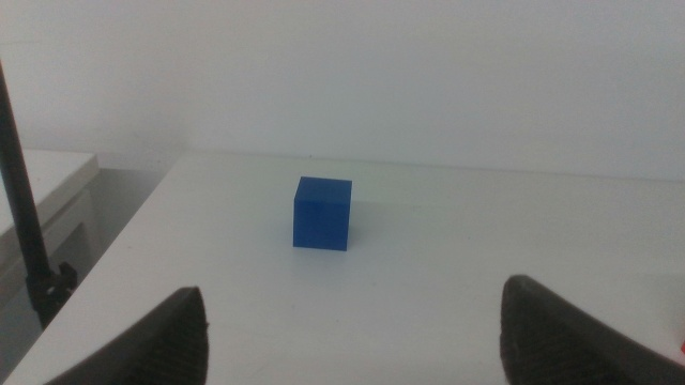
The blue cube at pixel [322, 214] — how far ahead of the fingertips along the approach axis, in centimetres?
30.5 cm.
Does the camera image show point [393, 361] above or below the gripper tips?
Below.
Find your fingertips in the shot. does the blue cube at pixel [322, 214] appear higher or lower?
Higher.
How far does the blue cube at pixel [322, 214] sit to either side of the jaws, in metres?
Left: 0.021 m.
